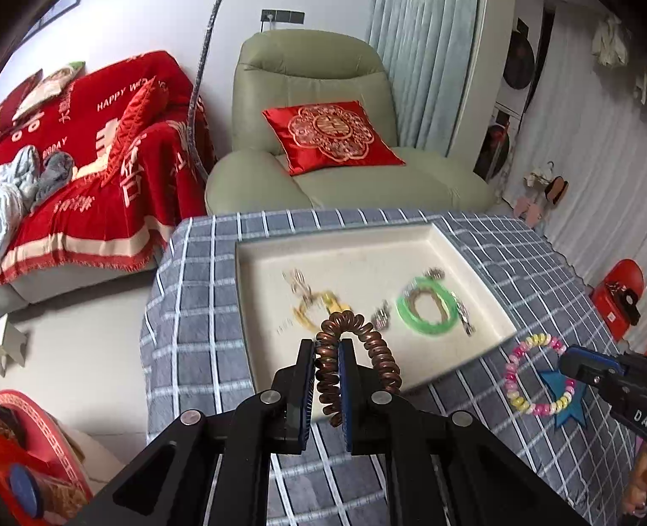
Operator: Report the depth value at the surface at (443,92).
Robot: 0.907 metres
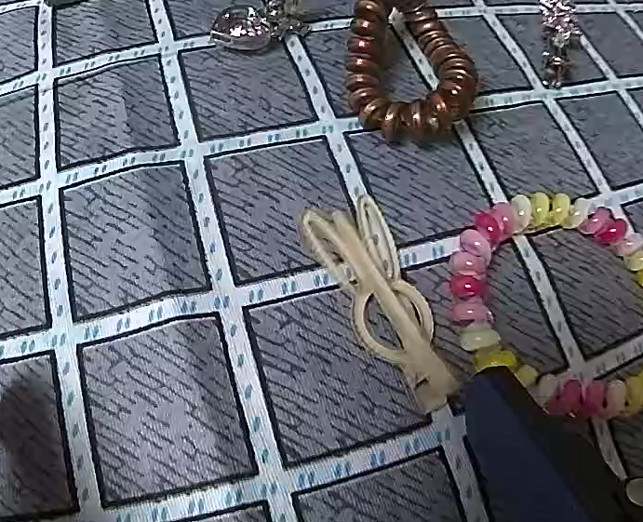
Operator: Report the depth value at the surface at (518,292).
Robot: 0.141 metres
